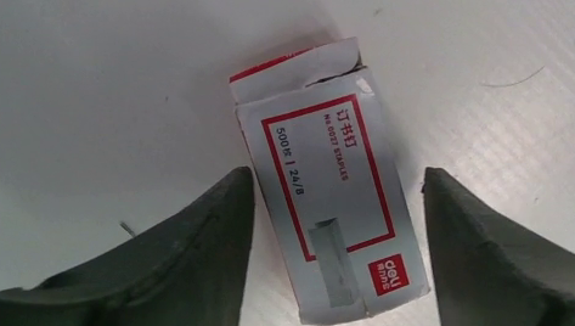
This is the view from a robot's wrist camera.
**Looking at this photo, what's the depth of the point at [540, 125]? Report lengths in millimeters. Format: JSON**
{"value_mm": 153}

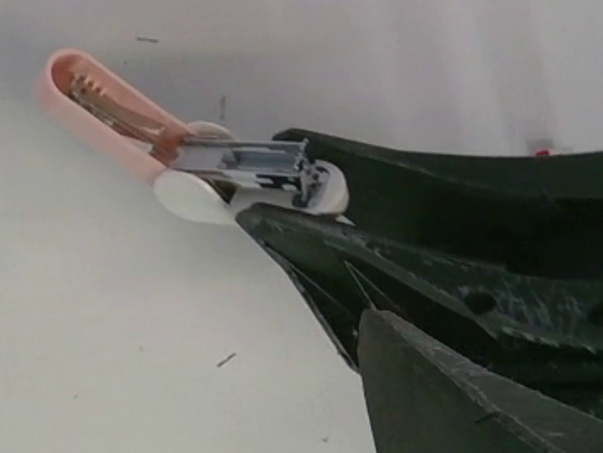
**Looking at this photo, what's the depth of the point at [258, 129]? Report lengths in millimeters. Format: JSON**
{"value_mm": 390}

